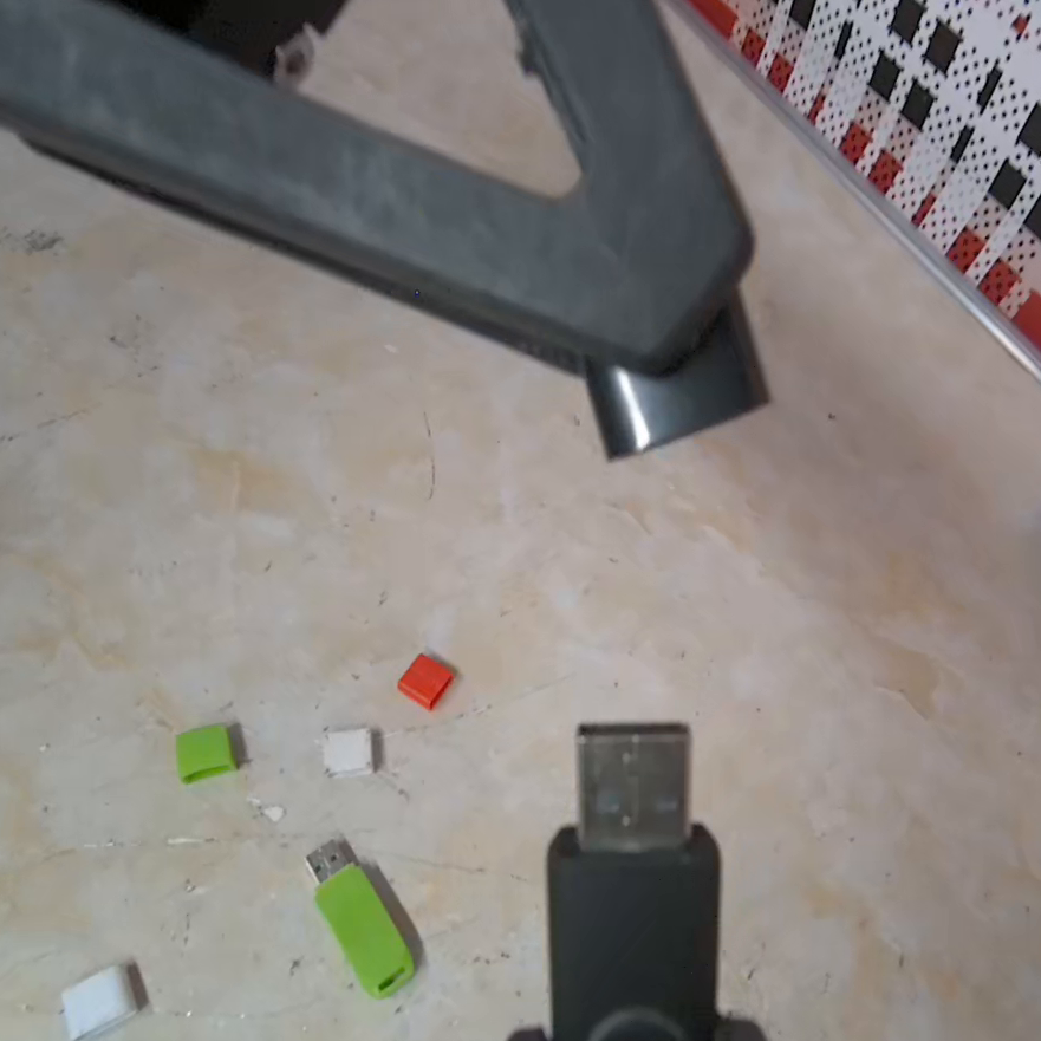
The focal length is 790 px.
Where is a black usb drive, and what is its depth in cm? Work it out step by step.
Location: (630, 861)
Edges: (550, 954), (716, 954)
Apparent size = 716 - 550 = 166 px
True size ~ 1.8 cm
Distance from the camera = focal length * true size / apparent size = 790 * 1.8 / 166 = 8.6 cm
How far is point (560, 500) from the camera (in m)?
0.383
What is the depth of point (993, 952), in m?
0.324
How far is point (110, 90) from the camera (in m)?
0.061
